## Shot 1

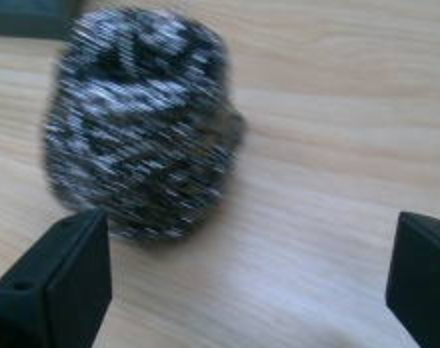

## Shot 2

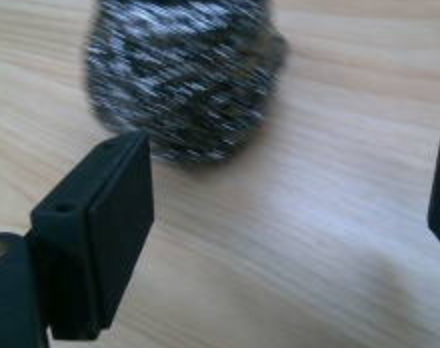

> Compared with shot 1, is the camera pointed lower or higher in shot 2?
Lower.
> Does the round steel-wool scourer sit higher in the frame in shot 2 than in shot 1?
Yes.
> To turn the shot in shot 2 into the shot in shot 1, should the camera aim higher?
Yes.
